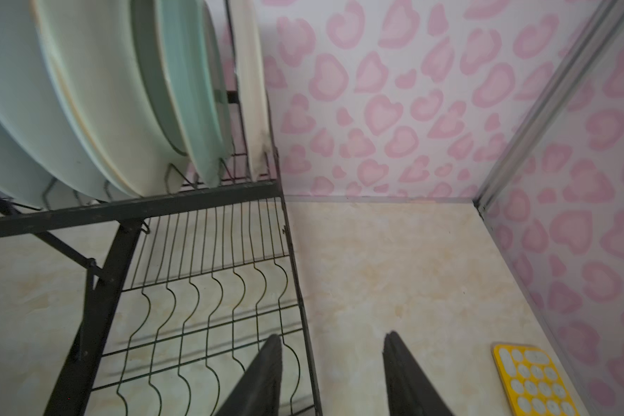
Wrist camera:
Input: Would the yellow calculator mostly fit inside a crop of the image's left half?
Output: no
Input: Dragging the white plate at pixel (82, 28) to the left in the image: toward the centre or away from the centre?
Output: away from the centre
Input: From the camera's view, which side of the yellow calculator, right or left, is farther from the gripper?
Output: right
